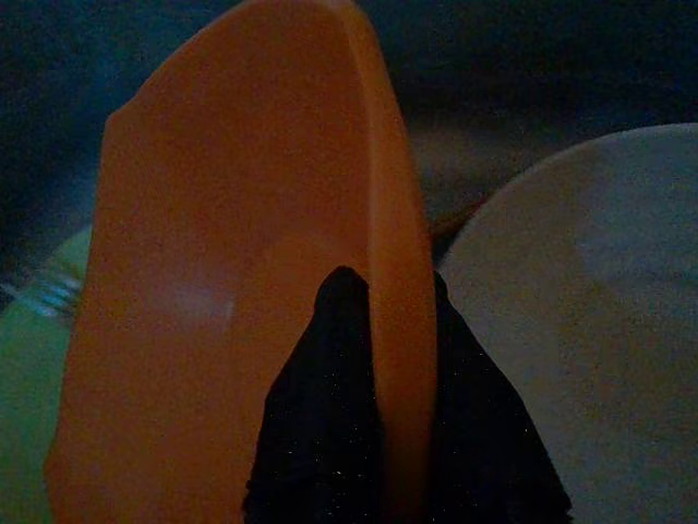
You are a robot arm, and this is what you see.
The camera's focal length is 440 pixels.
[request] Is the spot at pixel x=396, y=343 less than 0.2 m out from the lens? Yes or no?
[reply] yes
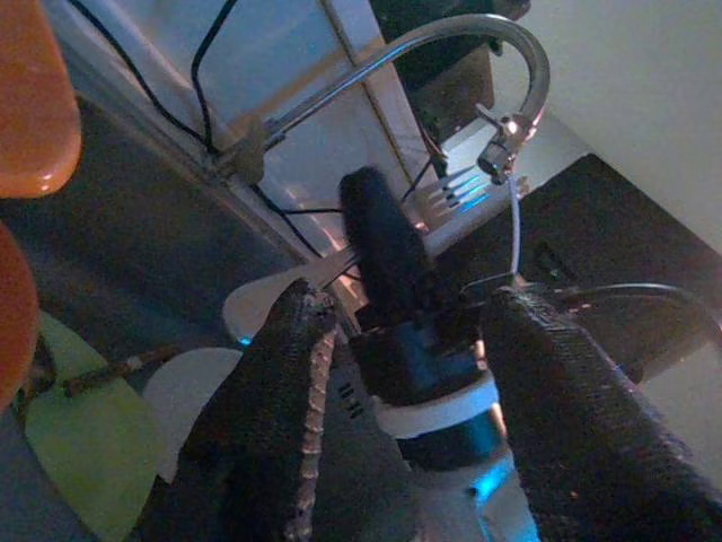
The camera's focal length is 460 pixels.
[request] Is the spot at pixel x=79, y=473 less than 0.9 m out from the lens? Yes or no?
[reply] yes
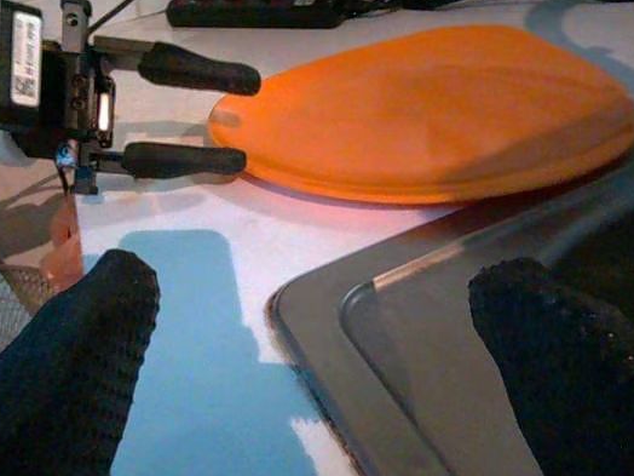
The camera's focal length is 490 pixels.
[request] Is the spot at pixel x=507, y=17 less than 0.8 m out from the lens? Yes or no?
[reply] yes
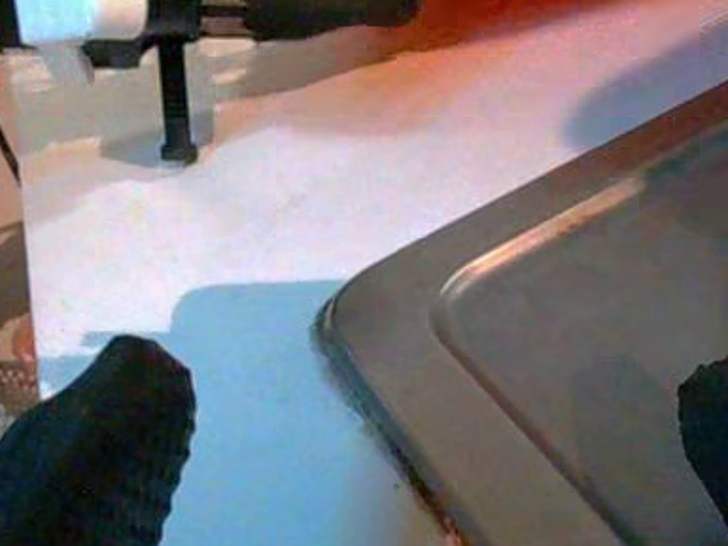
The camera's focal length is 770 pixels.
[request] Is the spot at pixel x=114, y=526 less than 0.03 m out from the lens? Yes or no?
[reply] no
